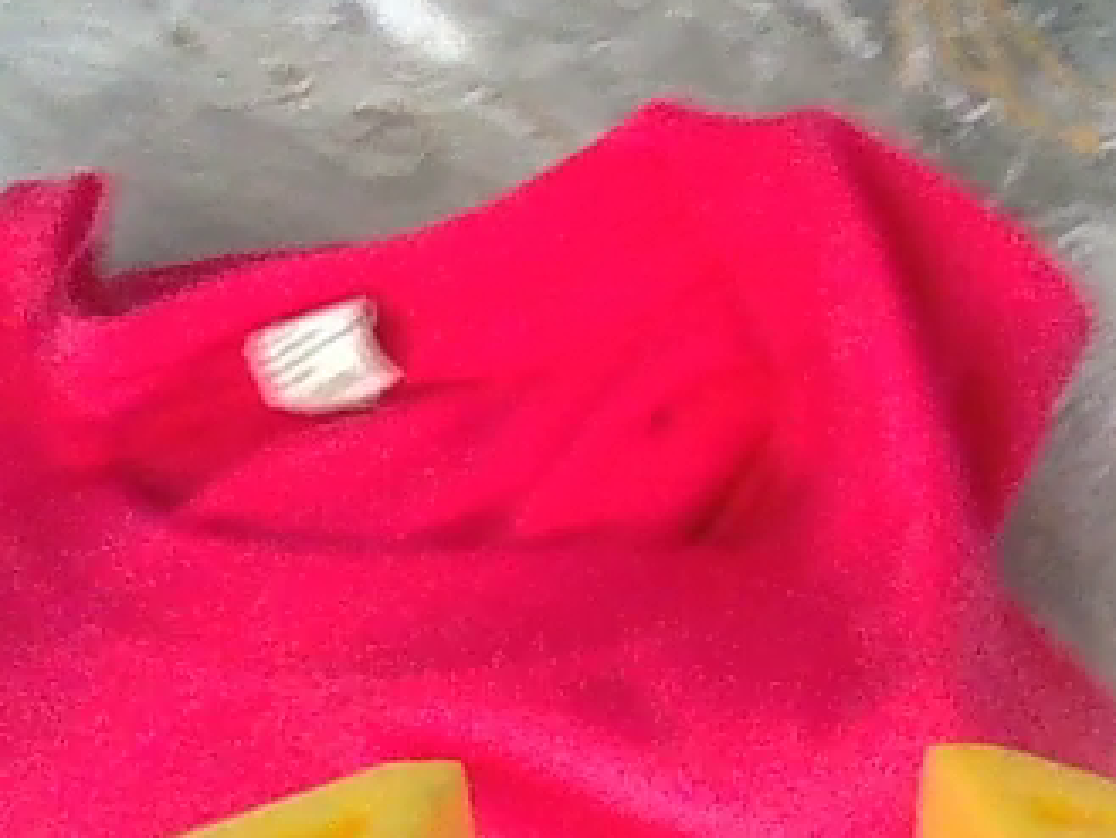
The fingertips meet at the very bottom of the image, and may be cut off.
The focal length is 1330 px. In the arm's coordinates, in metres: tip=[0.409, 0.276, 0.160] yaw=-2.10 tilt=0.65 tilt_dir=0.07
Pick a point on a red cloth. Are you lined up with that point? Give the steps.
Red cloth: pixel (646, 554)
Spot straight below the gripper: (958, 636)
Offset right in the image: about -0.050 m
Offset up in the image: about 0.009 m
Image right, in the arm's axes = (cos(yaw), sin(yaw)) = (cos(-2.10), sin(-2.10)) = (-0.505, -0.863)
Image up, in the arm's axes = (-sin(yaw), cos(yaw)) = (0.863, -0.505)
Move = offset right * image right + offset up * image up = -0.050 * (-0.505, -0.863) + 0.009 * (0.863, -0.505) = (0.033, 0.039) m
New position = tip + move = (0.409, 0.276) + (0.033, 0.039) = (0.442, 0.315) m
Distance to move = sqrt(0.033^2 + 0.039^2) = 0.051 m
Lined up (within 0.02 m)? 0.051 >= 0.02, so no
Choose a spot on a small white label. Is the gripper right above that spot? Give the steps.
Small white label: pixel (313, 364)
Spot straight below the gripper: (958, 636)
Offset right in the image: about -0.117 m
Offset up in the image: about 0.040 m
Image right, in the arm's axes = (cos(yaw), sin(yaw)) = (cos(-2.10), sin(-2.10)) = (-0.505, -0.863)
Image up, in the arm's axes = (-sin(yaw), cos(yaw)) = (0.863, -0.505)
Move = offset right * image right + offset up * image up = -0.117 * (-0.505, -0.863) + 0.040 * (0.863, -0.505) = (0.094, 0.081) m
New position = tip + move = (0.409, 0.276) + (0.094, 0.081) = (0.503, 0.357) m
Distance to move = sqrt(0.094^2 + 0.081^2) = 0.124 m
Lined up (within 0.02 m)? 0.124 >= 0.02, so no
